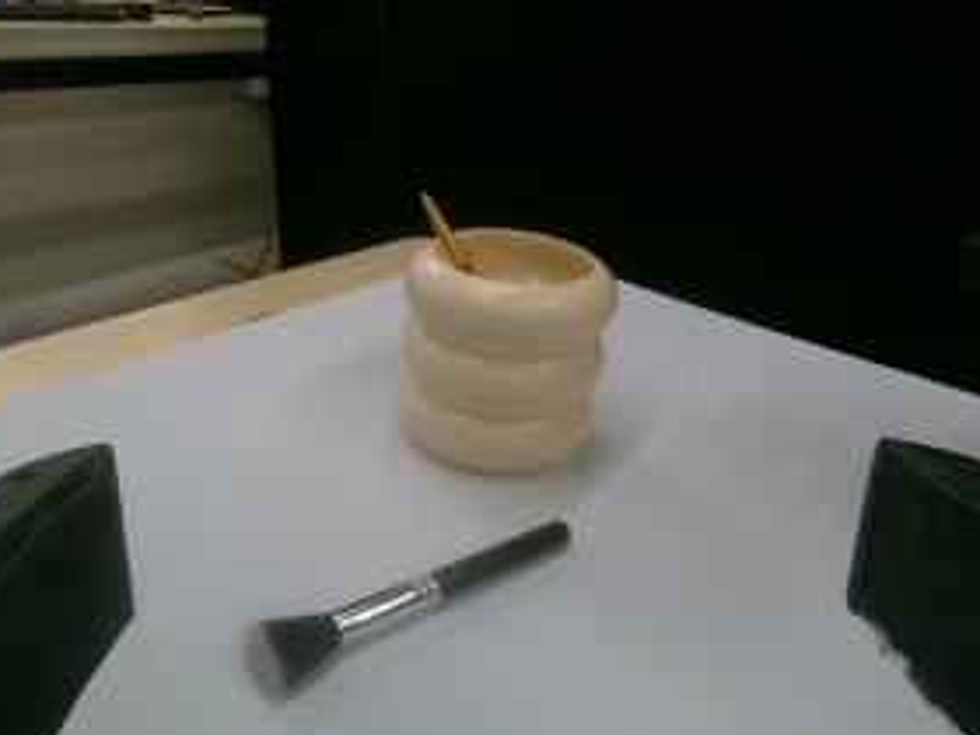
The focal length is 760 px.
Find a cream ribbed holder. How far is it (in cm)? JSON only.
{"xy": [509, 323], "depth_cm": 33.2}
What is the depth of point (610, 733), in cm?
25.5
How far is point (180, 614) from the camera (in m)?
0.286
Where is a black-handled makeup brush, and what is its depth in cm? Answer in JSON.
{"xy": [295, 645], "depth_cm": 25.7}
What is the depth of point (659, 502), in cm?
37.0
